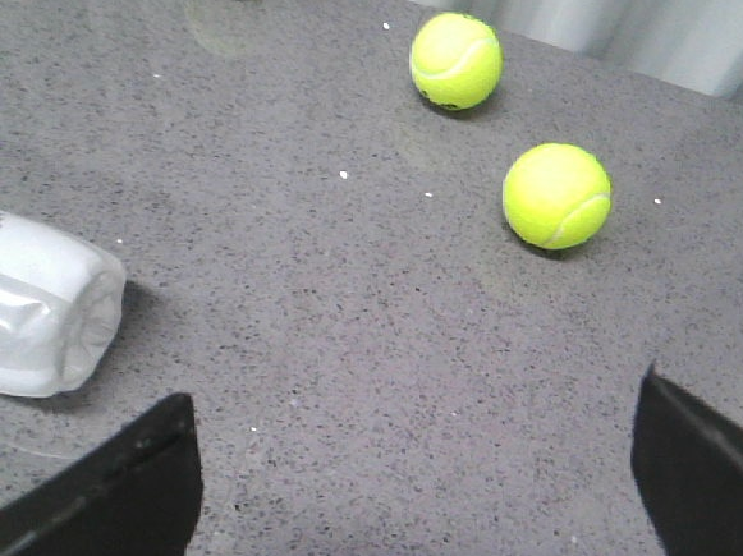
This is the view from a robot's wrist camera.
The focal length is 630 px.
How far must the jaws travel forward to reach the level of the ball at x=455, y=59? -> 36.4 centimeters.
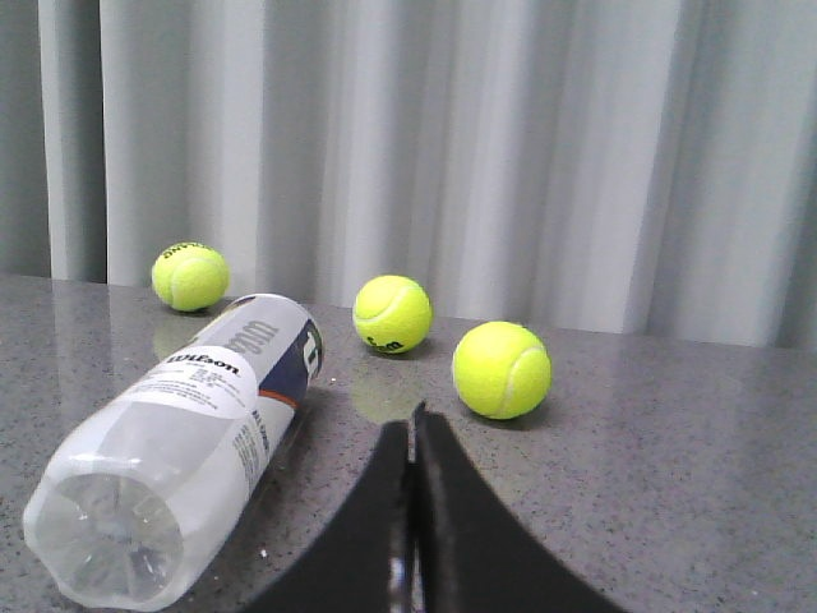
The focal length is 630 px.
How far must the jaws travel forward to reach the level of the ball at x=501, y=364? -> 26.6 centimeters.
